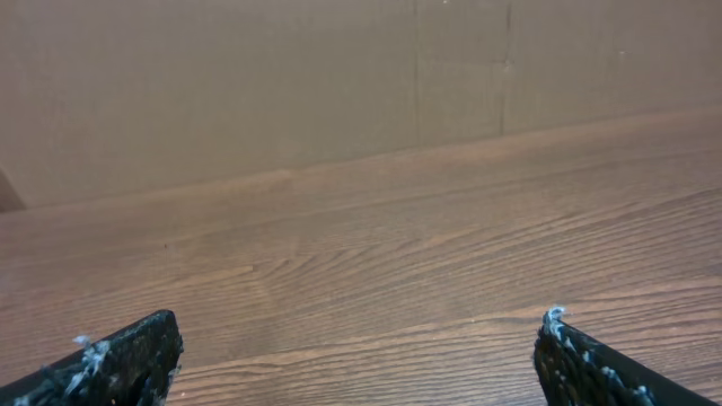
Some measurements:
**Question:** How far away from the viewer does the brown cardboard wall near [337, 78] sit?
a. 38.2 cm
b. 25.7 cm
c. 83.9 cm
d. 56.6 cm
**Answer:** d.

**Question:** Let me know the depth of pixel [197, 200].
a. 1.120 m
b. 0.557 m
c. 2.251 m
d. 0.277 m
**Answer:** b.

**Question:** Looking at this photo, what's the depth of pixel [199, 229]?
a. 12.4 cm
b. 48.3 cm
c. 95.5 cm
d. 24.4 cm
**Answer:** b.

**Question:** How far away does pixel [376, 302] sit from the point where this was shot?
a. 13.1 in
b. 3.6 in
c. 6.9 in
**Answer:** a.

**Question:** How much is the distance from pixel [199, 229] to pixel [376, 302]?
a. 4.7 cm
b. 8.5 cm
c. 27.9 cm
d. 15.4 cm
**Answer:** c.

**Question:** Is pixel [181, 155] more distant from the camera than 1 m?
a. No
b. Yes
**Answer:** a.

